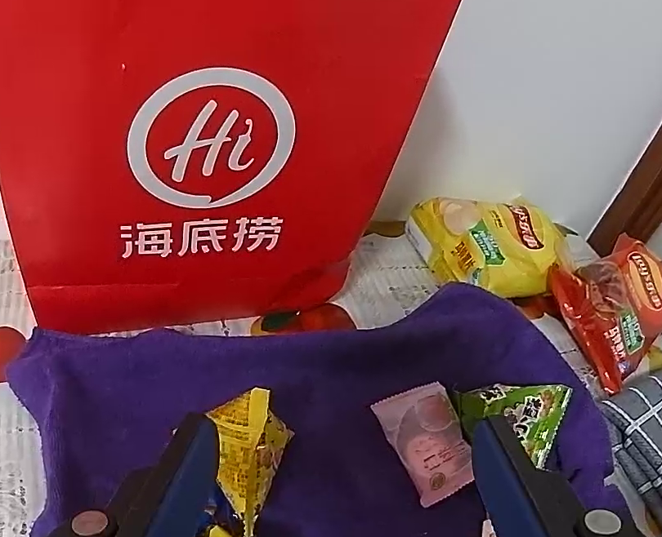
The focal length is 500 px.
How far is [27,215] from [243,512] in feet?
0.617

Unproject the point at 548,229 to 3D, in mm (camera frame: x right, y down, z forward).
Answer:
(225, -42, 485)

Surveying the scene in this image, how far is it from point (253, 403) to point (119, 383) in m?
0.104

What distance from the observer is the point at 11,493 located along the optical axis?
0.726 ft

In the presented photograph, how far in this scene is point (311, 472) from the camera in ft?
0.919

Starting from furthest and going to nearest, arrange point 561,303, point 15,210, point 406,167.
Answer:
point 406,167 > point 561,303 > point 15,210

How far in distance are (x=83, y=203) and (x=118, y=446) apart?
136 mm

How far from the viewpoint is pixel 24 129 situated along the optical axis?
0.642 ft

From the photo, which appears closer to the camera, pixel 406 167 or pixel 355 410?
pixel 355 410

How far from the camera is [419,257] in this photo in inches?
18.74

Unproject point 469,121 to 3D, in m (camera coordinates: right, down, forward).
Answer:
(0.130, -0.140, 0.448)

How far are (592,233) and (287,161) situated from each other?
578 mm

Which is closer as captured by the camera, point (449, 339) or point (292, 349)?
point (292, 349)

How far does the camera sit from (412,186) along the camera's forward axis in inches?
19.07

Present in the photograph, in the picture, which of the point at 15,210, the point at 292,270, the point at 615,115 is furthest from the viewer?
the point at 615,115

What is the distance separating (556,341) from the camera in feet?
1.428

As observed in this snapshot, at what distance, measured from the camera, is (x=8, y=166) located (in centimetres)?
20.7

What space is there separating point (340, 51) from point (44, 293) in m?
0.224

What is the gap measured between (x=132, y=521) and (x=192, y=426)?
33 mm

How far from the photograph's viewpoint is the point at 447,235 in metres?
0.436

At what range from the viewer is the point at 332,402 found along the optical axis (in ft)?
1.041

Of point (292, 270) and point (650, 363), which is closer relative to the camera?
point (292, 270)

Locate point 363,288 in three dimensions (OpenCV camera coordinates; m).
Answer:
(0.027, 0.017, 0.424)
